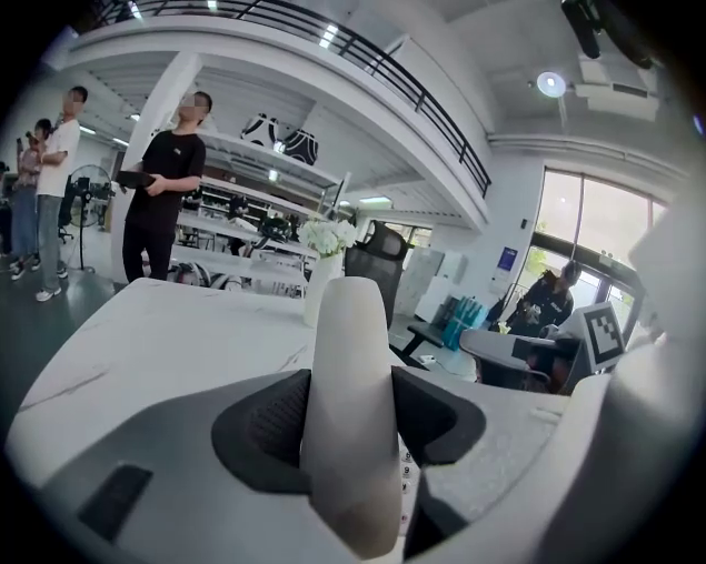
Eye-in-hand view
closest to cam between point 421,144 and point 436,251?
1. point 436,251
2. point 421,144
2
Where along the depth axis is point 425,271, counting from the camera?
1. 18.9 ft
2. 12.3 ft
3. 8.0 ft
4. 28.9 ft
2
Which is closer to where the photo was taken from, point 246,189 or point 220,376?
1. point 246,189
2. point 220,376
2
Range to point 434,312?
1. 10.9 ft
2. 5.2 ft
1
